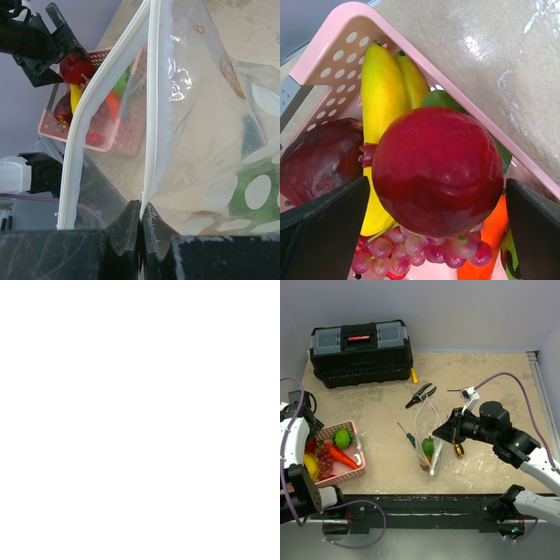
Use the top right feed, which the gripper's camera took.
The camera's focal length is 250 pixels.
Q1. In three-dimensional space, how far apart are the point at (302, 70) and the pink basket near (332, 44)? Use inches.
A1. Approximately 1.0 in.

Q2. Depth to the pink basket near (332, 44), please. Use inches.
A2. Somewhere near 6.2 in.

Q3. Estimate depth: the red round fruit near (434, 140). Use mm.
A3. 116 mm from the camera.

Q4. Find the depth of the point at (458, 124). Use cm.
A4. Around 11.9 cm.

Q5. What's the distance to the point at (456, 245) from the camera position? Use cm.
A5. 18.0 cm or so.

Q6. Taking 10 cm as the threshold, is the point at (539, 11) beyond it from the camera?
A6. yes

